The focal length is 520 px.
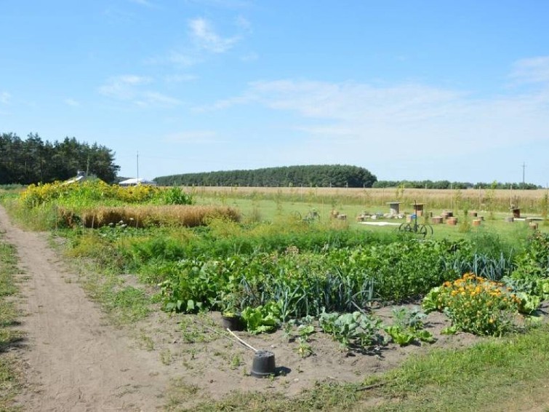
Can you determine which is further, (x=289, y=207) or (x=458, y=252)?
(x=289, y=207)

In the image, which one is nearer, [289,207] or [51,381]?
[51,381]

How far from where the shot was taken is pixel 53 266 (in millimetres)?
10122

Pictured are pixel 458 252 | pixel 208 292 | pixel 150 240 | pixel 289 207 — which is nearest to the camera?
pixel 208 292

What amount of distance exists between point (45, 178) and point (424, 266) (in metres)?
69.5

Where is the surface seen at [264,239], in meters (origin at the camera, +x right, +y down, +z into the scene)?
(-0.20, 0.66, 10.32)

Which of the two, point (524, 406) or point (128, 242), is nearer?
point (524, 406)

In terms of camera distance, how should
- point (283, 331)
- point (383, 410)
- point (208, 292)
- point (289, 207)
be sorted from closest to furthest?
point (383, 410) < point (283, 331) < point (208, 292) < point (289, 207)

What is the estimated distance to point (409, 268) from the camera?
7.30 metres

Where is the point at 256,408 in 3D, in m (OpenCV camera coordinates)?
(-0.13, 1.49, 3.81)

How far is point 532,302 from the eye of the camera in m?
6.43

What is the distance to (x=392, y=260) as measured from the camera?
25.9 ft

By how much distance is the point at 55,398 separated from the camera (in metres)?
4.02

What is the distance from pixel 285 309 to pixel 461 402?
243 centimetres

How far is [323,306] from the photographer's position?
609cm

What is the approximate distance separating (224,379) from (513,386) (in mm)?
2380

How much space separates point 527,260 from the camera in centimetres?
829

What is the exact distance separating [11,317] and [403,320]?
4.63 m

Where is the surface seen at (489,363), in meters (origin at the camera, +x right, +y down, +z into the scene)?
(1.96, 1.44, 4.71)

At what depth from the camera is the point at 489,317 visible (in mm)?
5625

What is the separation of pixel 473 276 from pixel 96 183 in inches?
826

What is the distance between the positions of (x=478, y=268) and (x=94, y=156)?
6918 cm

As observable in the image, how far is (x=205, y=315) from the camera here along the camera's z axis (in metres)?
6.27
